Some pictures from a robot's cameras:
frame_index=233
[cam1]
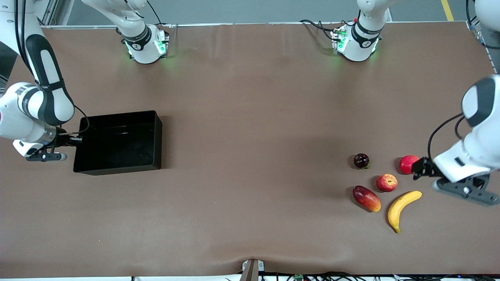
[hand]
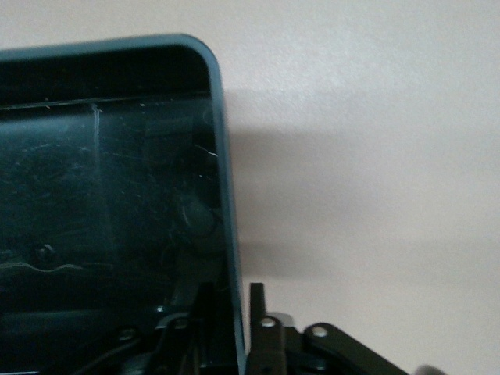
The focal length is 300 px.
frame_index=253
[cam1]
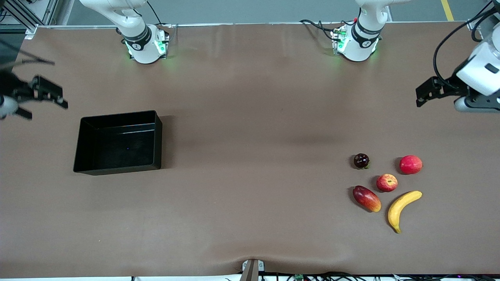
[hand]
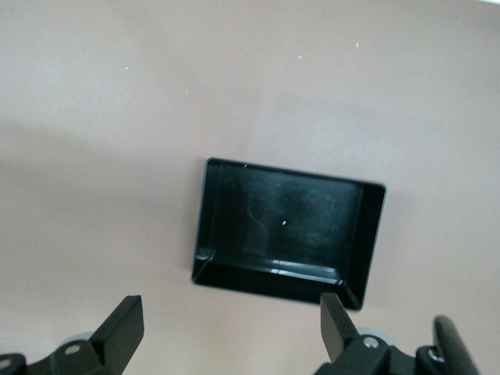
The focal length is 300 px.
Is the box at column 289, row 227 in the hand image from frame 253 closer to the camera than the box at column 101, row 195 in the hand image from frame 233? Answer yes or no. no
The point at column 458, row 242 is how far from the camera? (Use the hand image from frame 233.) ~8.5 inches
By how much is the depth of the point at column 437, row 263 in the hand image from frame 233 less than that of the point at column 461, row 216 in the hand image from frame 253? 15.2 inches
